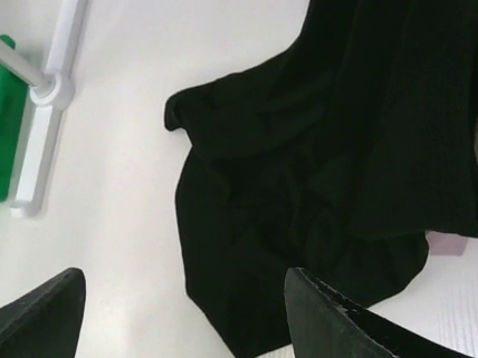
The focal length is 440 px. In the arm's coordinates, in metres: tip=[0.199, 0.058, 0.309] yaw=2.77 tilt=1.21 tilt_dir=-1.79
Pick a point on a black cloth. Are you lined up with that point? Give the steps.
Black cloth: at (333, 151)
Spot straight below the gripper: (311, 324)
Error right in the picture ≈ 0.039 m
Error up in the picture ≈ 0.144 m
Picture right, in the arm's axes = (cos(yaw), sin(yaw)) = (cos(2.77), sin(2.77)) = (-0.932, 0.363)
Picture up, in the arm's axes = (-sin(yaw), cos(yaw)) = (-0.363, -0.932)
Move = error right × picture right + error up × picture up = 0.039 × (-0.932, 0.363) + 0.144 × (-0.363, -0.932) = (-0.089, -0.120) m
Target = tip + move = (0.199, 0.058) + (-0.089, -0.120) = (0.110, -0.062) m
Length of the move = √((-0.089)² + (-0.120)²) = 0.149 m
Lined up (within 0.02 m)? 0.149 ≥ 0.02, so no
